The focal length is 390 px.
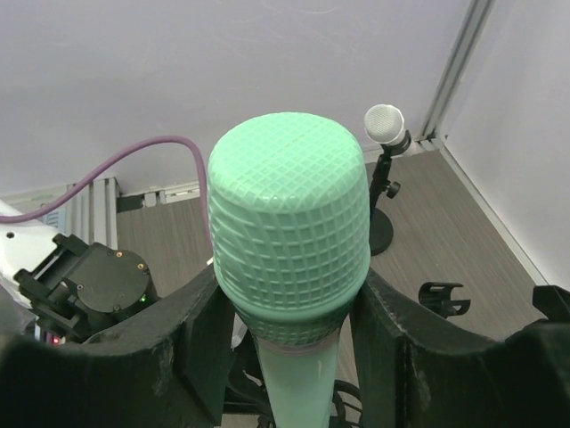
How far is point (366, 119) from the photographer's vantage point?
1.561 ft

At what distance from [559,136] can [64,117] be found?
82.2cm

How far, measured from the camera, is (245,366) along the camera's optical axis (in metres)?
0.401

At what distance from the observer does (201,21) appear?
597 millimetres

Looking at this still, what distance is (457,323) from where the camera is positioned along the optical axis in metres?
0.621

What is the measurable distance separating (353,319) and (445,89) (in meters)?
0.831

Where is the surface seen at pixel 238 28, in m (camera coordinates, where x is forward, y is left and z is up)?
(0.620, 0.074, 0.295)

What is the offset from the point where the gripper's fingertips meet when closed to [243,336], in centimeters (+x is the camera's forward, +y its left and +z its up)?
(22.9, 4.4, -10.0)

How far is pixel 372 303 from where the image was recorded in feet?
0.315

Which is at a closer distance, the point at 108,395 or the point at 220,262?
the point at 108,395

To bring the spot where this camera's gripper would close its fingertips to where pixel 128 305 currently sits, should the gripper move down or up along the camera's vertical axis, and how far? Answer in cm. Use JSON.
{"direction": "down", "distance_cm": 5.3}

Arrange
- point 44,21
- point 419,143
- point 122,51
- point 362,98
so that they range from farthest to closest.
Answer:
point 419,143 → point 362,98 → point 122,51 → point 44,21

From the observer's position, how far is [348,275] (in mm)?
103

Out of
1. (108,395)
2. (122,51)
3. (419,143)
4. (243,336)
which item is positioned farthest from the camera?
(419,143)

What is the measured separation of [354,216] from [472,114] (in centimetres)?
81.9

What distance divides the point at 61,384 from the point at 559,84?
29.33 inches

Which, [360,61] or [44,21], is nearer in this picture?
[44,21]

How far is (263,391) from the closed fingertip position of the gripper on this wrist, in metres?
0.280

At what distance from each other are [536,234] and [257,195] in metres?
0.770

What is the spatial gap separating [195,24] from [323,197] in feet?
1.986

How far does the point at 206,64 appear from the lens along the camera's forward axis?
65.3cm

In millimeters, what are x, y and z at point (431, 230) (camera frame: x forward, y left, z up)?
(736, -285, -32)

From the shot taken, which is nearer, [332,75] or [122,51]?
[122,51]

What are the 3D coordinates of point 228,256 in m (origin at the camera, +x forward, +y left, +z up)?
(0.098, 0.014, -0.011)

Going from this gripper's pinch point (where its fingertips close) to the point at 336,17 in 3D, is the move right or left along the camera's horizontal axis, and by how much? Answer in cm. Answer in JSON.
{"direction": "right", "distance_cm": 8.4}

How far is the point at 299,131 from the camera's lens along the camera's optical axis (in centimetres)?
9.5

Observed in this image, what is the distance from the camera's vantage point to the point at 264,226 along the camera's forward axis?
8.6cm
